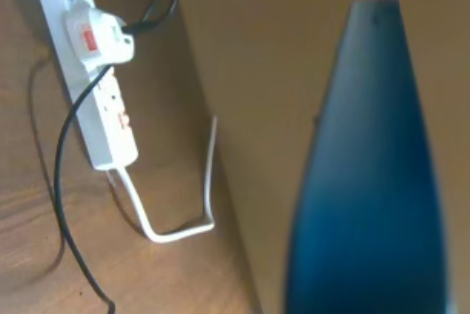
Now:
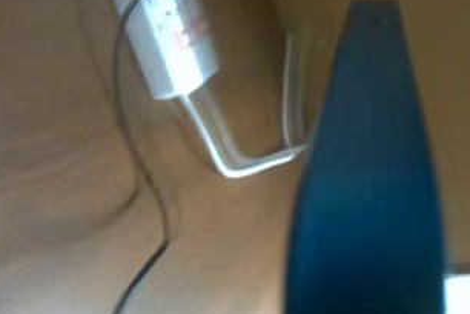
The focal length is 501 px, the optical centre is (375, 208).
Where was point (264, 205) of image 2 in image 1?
[184, 268]
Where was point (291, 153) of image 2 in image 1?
[212, 221]
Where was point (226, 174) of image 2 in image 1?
[153, 239]
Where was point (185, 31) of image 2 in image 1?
[126, 112]
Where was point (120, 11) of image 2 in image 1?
[74, 94]
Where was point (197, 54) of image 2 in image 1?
[134, 133]
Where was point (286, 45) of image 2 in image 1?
[211, 125]
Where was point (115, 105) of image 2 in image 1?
[61, 173]
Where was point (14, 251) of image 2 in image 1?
out of view
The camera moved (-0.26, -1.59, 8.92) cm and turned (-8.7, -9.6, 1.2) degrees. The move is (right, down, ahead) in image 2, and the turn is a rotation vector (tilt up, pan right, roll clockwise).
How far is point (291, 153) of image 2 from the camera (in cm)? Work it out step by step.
Match in image 1: (212, 221)
Lens distortion: small
Without the rotation = (212, 221) rotated by (8.7, 9.6, -1.2) degrees = (300, 148)
Disparity in x = 300 - 291 = 9 px, too small to triangulate
Depth by eye: about 72.8 cm
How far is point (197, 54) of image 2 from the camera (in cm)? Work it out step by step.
Match in image 1: (134, 133)
Lens distortion: small
Without the rotation = (134, 133) rotated by (8.7, 9.6, -1.2) degrees = (222, 64)
Disparity in x = 222 - 197 = 25 px
Pixels from centre = 222 - 375 = -153 px
Depth = (focal length * move right - pixels from centre * move ahead) / disparity = (501 * (-0.26) - (-153) * 8.92) / 25 = (-130.26 - (-1364.76)) / 25 = 1234.5 / 25 = 49.4 cm
